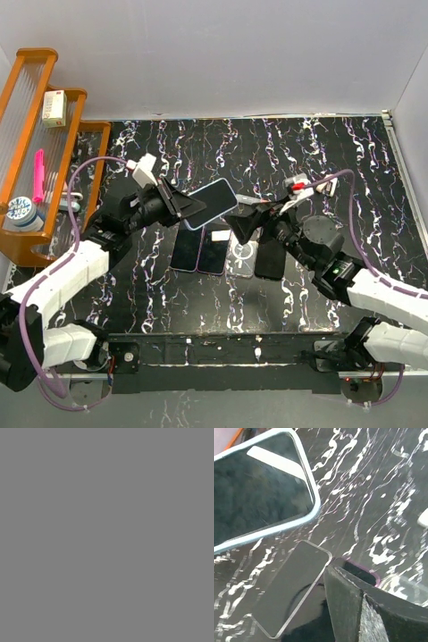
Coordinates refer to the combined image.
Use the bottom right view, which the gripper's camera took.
Which is farther from the spot the photo was taken from, the spot at pixel <347, 630> or the spot at pixel <215, 490>? Return JSON.
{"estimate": "spot at pixel <215, 490>"}

Need depth of the spot at pixel <323, 527> from the camera. Measure in cm. Return JSON.
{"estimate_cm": 40.9}

Estimate how far from the lens the spot at pixel <301, 523> is. Measure in cm. Return JSON.
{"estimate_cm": 17.3}

Tell me how far into the scene the phone @ <237, 498> sits, measured from the camera. Measure in cm. Return JSON.
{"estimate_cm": 17.9}

distance the spot at pixel <323, 527> and the phone @ <237, 498>
Measure in cm. Return JSON.
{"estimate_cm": 24.0}

Which one's nearer, the spot at pixel <311, 587> or the spot at pixel <233, 459>? Return JSON.
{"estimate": "spot at pixel <233, 459>"}

How far off is the spot at pixel <426, 640> from whoever took this picture? Measure in cm. Return JSON.
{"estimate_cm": 6.1}

